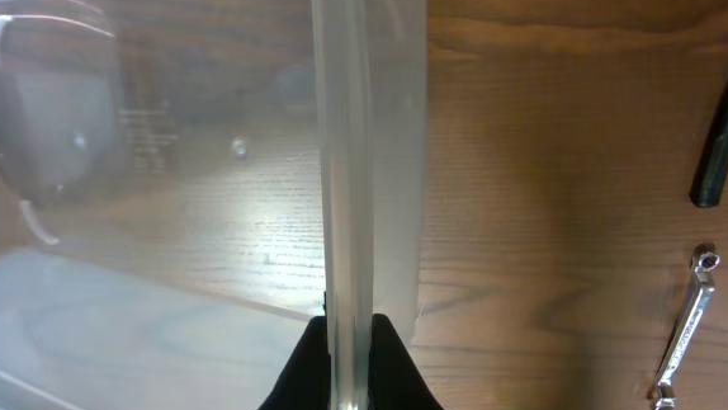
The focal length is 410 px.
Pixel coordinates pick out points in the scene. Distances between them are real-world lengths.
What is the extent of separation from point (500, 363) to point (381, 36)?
29.3 cm

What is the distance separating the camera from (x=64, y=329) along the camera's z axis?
13.59 inches

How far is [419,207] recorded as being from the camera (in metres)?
0.313

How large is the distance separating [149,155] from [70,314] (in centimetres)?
16.9

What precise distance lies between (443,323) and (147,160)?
10.55 inches

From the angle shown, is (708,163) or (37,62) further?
(708,163)

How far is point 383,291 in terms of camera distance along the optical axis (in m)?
0.337

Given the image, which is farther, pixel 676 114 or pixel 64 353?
pixel 64 353

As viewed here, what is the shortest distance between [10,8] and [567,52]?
375mm

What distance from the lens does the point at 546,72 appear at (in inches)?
11.06

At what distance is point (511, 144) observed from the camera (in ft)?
0.978

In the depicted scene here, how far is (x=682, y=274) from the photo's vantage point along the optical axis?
346 mm

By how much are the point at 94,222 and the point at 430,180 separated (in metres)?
0.262

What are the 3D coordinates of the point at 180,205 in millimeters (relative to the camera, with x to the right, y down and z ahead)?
(-139, 0, 304)

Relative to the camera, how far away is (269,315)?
1.130ft

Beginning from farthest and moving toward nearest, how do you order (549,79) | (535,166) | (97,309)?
(97,309) > (535,166) > (549,79)

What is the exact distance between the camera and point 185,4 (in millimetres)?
254

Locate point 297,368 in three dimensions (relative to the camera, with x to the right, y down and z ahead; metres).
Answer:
(-0.011, 0.028, 0.070)

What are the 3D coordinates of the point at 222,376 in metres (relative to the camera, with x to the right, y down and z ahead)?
(-0.128, 0.154, 0.367)

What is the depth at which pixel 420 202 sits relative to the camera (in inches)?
12.28

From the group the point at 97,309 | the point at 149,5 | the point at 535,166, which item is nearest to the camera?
the point at 149,5

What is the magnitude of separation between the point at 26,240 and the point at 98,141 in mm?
115

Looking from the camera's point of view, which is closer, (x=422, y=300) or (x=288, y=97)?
(x=288, y=97)
